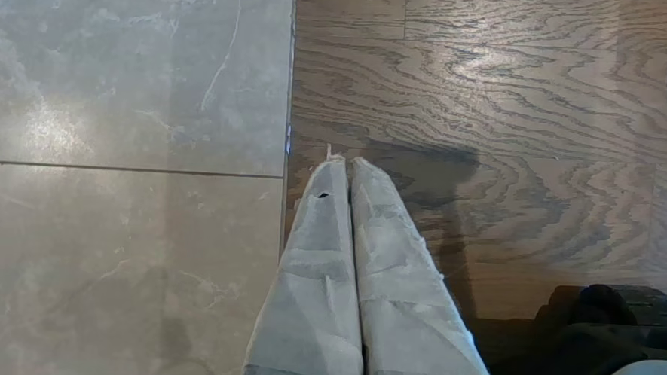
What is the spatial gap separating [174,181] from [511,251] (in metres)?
0.414

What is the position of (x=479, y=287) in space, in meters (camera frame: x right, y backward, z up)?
(0.176, -0.594, -0.121)

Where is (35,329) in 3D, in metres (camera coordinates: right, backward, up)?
(-0.375, -0.577, -0.179)

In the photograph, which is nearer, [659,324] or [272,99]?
[659,324]

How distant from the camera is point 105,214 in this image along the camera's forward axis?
1.876 feet

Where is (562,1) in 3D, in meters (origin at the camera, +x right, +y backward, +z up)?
(0.264, -0.580, 0.215)

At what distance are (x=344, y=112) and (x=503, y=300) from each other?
29.8 cm

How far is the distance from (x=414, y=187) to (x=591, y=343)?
0.848 feet

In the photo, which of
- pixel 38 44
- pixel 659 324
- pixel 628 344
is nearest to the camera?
pixel 628 344

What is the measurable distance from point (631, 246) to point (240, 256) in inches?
18.43

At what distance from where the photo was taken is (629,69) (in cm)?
58.6

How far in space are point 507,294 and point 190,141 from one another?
42.5 centimetres

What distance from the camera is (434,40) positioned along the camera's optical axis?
57.7 cm

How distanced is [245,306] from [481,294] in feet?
0.941

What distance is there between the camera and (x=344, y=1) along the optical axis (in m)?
0.571

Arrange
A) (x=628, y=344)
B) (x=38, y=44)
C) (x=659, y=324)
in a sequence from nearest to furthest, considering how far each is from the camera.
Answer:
(x=628, y=344), (x=659, y=324), (x=38, y=44)

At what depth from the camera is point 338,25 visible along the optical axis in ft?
1.878

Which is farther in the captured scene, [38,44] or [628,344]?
[38,44]

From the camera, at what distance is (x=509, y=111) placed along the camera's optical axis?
58.4 cm

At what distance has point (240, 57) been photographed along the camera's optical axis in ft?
1.869

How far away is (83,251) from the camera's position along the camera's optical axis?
573 mm

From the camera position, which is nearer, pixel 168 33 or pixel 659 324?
pixel 659 324

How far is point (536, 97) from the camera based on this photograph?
0.584 meters
